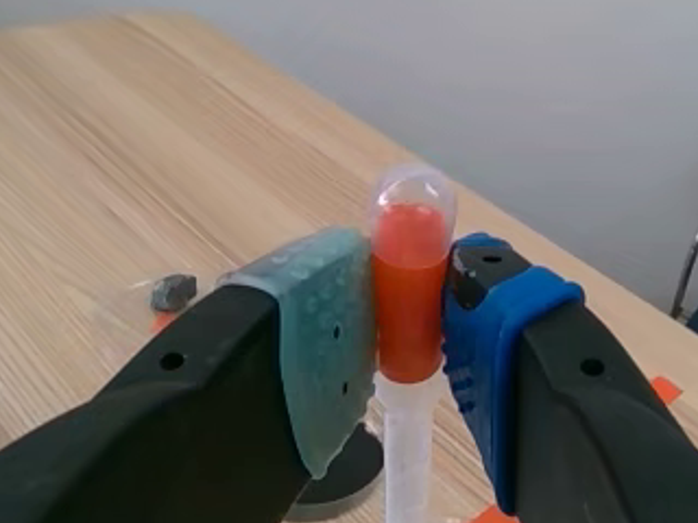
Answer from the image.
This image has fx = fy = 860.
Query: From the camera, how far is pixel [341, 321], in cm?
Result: 11.2 centimeters
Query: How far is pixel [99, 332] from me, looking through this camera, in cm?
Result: 52.7 centimeters
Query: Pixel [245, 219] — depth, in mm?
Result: 637 millimeters
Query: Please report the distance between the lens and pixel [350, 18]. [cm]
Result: 113.8 centimeters
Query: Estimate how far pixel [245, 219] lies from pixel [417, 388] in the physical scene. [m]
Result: 0.519 meters
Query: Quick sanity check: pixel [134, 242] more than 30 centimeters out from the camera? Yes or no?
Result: Yes
